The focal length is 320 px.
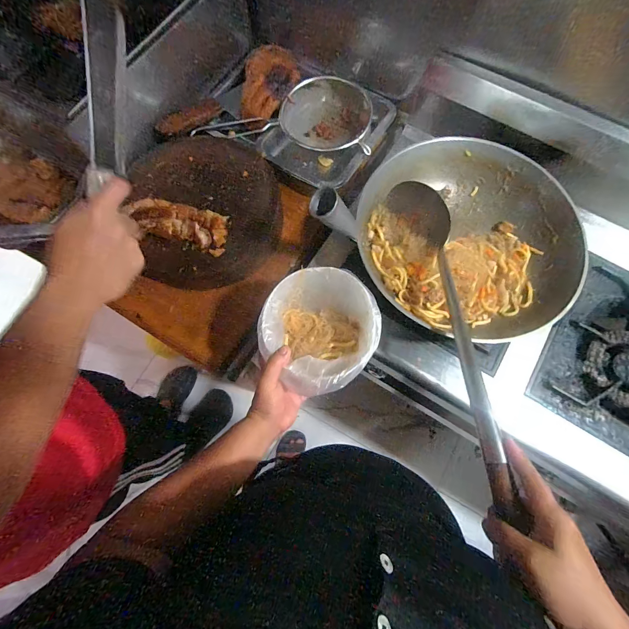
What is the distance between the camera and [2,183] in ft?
2.079

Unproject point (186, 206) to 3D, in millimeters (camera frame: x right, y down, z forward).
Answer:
(-213, -179, 556)

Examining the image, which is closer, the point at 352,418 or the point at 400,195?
the point at 400,195

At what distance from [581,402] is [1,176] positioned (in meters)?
1.077

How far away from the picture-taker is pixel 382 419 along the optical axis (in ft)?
4.346

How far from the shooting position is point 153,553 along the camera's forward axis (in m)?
0.303

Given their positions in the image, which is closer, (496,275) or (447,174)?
(496,275)

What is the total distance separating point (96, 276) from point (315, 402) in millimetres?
1101

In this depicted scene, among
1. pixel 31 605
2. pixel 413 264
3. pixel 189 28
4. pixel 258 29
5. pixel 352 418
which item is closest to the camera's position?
pixel 31 605

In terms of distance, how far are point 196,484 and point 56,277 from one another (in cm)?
25.9

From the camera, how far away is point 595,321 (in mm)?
532

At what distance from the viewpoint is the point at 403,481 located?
0.400 metres

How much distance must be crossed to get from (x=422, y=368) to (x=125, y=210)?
53.6 cm

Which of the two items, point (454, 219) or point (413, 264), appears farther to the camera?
point (454, 219)

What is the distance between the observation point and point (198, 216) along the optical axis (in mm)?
551

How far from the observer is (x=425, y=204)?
48.8 centimetres

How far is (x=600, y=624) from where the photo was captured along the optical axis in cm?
21.9

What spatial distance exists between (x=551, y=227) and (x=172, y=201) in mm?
624

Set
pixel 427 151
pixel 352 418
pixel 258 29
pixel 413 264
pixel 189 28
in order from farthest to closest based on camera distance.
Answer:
1. pixel 352 418
2. pixel 258 29
3. pixel 189 28
4. pixel 427 151
5. pixel 413 264

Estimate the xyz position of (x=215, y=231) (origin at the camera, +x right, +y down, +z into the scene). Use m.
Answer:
(-0.161, -0.134, 0.539)

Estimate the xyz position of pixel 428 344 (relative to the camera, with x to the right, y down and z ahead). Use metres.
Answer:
(0.181, 0.050, 0.495)

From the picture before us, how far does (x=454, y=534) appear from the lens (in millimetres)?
337

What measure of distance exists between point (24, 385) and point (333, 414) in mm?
1160
